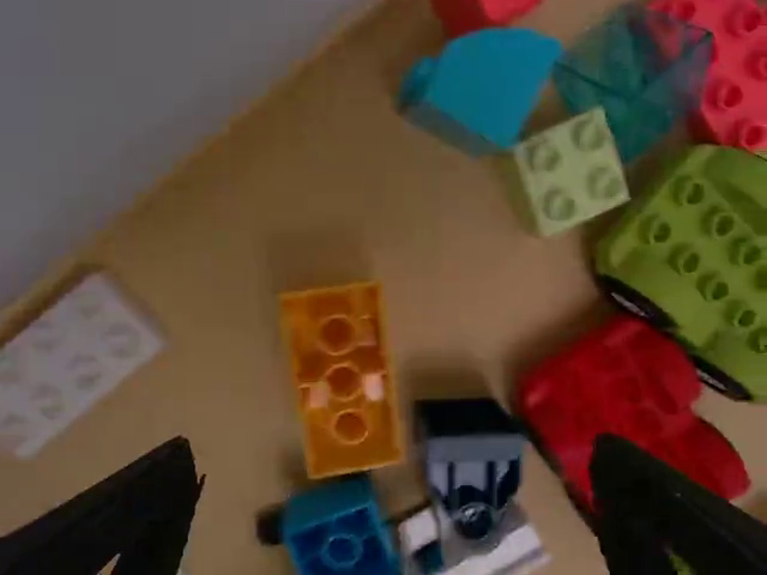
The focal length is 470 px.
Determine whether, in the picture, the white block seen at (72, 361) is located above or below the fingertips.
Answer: above
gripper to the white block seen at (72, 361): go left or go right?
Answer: left
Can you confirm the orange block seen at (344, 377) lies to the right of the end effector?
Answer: no
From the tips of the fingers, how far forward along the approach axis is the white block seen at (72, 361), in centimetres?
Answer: 5.9 cm
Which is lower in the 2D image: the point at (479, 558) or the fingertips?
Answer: the point at (479, 558)
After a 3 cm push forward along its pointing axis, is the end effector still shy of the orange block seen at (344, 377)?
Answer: yes
